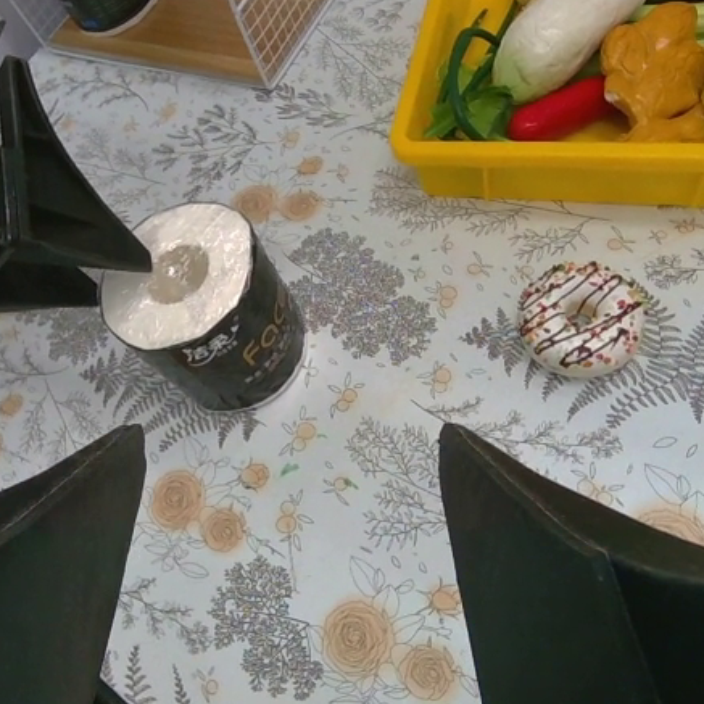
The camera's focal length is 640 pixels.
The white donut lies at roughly 361 mm from the camera.
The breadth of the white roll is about 98 mm.
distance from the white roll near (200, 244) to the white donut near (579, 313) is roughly 222 mm
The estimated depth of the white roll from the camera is 368 mm.
